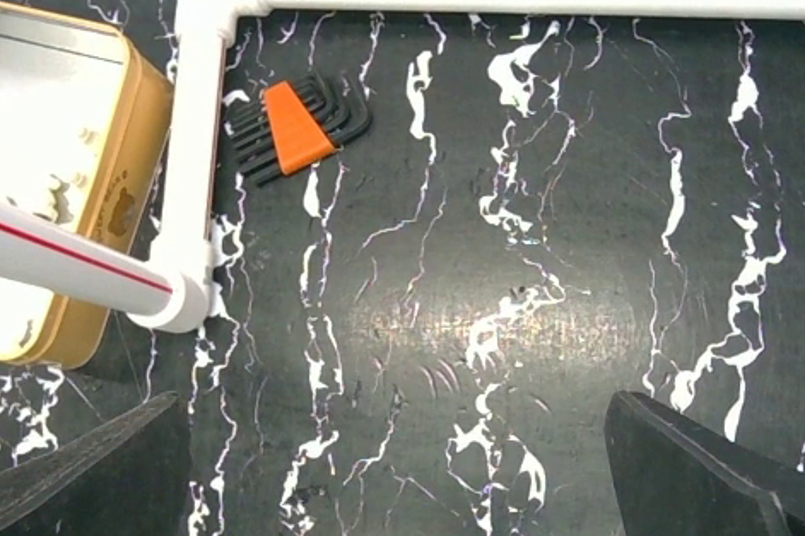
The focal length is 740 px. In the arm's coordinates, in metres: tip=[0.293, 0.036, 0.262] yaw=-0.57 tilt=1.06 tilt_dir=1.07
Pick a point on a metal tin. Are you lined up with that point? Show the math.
Metal tin: at (33, 89)
Where the gripper would land if lowered vertically: (462, 428)
Gap right in the image: about -0.254 m
Gap up in the image: about 0.205 m
Image right, in the arm's axes = (cos(yaw), sin(yaw)) = (cos(-0.57), sin(-0.57)) = (0.842, -0.540)
Image up, in the arm's axes = (-sin(yaw), cos(yaw)) = (0.540, 0.842)
Move = gap right * image right + gap up * image up = -0.254 * (0.842, -0.540) + 0.205 * (0.540, 0.842) = (-0.103, 0.310) m
New position = tip + move = (0.293, 0.036) + (-0.103, 0.310) = (0.190, 0.346) m
Length of the move = sqrt((-0.103)^2 + 0.310^2) = 0.327 m
Lined up (within 0.02 m)? 0.327 >= 0.02, so no
